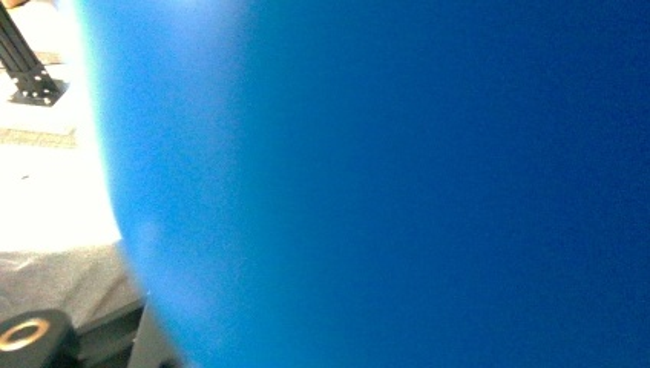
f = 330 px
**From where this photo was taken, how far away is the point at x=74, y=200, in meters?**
1.102 meters

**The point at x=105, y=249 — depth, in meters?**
0.411 meters

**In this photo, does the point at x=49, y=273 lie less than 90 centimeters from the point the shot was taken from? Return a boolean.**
true

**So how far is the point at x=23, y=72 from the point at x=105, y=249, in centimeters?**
142.5 centimeters

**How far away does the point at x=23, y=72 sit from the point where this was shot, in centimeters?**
133.9 centimeters

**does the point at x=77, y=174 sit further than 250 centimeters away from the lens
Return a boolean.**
false

